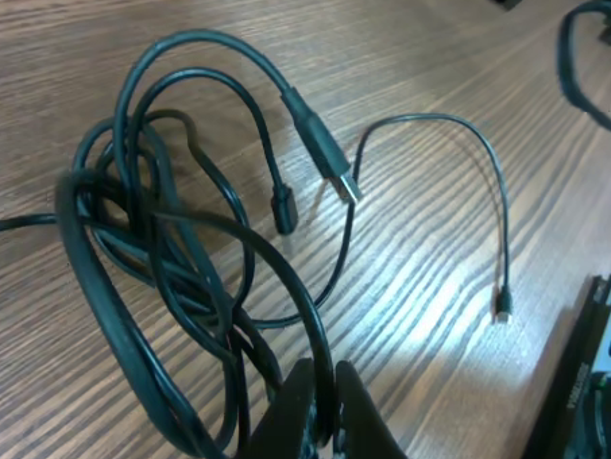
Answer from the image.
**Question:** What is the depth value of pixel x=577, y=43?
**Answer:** 53.2 centimeters.

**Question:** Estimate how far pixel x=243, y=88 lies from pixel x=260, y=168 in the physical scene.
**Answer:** 4.0 centimeters.

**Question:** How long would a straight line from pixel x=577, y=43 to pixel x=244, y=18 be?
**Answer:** 49.2 centimeters.

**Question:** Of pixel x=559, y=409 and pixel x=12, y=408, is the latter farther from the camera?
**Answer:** No.

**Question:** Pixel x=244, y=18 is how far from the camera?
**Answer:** 24.4 centimeters.

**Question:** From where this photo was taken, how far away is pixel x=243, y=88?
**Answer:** 21.8 centimeters.

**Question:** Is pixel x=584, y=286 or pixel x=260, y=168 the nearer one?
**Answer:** Pixel x=260, y=168.

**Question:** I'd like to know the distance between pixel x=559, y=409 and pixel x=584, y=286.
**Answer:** 14.1 centimeters.

